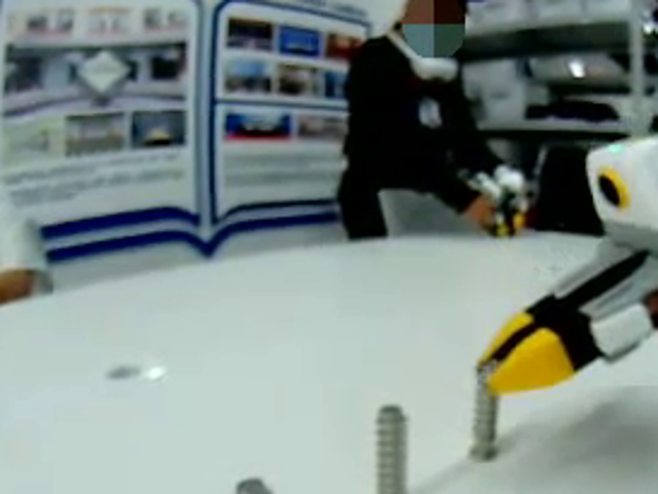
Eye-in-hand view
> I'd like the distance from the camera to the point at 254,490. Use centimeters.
16.9
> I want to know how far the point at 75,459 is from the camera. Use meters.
0.298
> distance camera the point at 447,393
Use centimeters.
37.8
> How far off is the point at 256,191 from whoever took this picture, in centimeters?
248.9
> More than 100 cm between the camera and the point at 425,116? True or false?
true
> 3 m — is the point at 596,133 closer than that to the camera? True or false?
true
